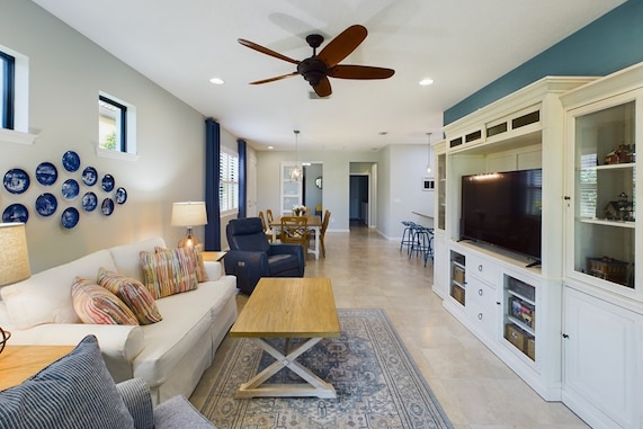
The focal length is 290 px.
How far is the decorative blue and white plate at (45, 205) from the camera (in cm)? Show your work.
Edges: (46, 192), (46, 217)
Actual size ≈ 17.9 cm
Size in pixels = 217 - 192 = 25 px
Distance from the camera = focal length * actual size / size in pixels = 290 * 17.9 / 25 = 207.6 cm
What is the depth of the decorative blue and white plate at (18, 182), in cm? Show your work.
Edges: (2, 181), (30, 181)
Actual size ≈ 18.2 cm
Size in pixels = 30 - 2 = 28 px
Distance from the camera = focal length * actual size / size in pixels = 290 * 18.2 / 28 = 188.5 cm
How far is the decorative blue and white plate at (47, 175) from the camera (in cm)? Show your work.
Edges: (46, 161), (46, 186)
Actual size ≈ 17.9 cm
Size in pixels = 186 - 161 = 25 px
Distance from the camera = focal length * actual size / size in pixels = 290 * 17.9 / 25 = 207.6 cm
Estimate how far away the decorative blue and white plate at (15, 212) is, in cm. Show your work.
Edges: (2, 213), (29, 213)
Actual size ≈ 17.7 cm
Size in pixels = 29 - 2 = 27 px
Distance from the camera = focal length * actual size / size in pixels = 290 * 17.7 / 27 = 190.1 cm
